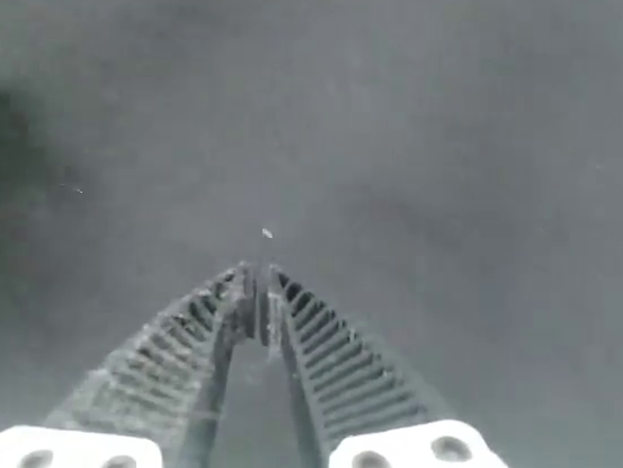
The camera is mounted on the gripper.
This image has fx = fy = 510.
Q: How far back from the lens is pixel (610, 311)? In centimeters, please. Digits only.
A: 22.1
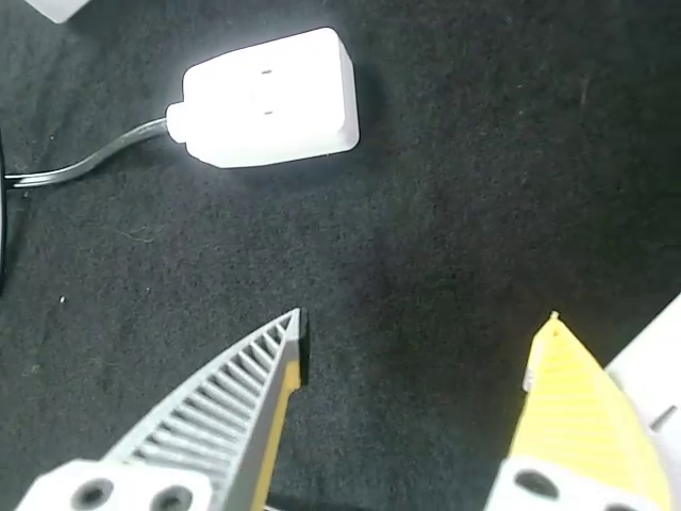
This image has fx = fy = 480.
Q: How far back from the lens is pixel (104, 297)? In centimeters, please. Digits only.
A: 15.1
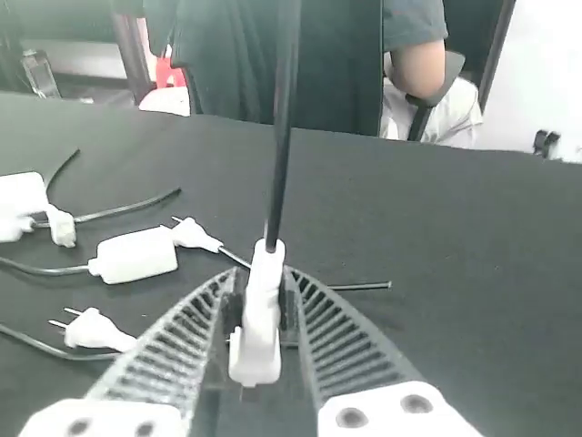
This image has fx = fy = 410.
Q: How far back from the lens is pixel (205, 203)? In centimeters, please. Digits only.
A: 32.7
